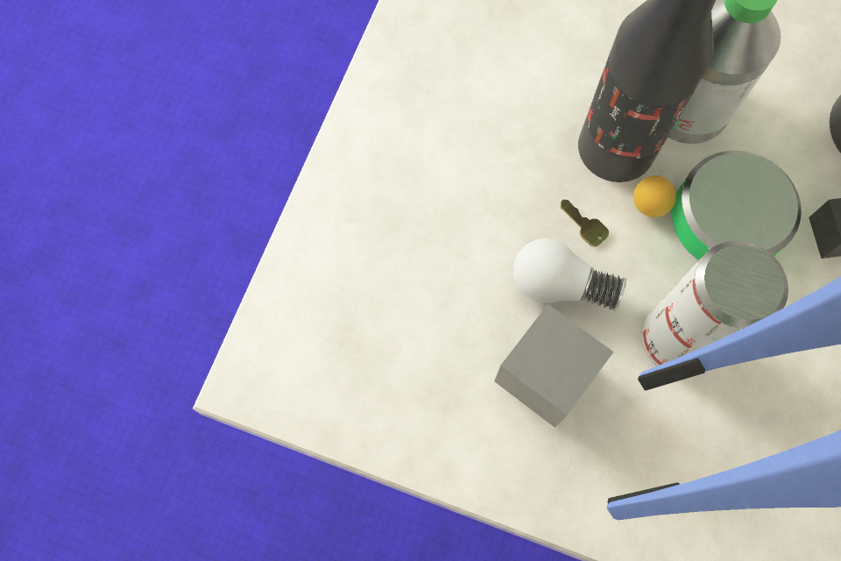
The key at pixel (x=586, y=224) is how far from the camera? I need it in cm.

The camera sees the key at pixel (x=586, y=224) at a depth of 63.1 centimeters.

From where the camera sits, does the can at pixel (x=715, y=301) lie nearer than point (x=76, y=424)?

yes

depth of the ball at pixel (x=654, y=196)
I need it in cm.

In this image, the depth of the ball at pixel (x=654, y=196) is roughly 61.1 centimeters.

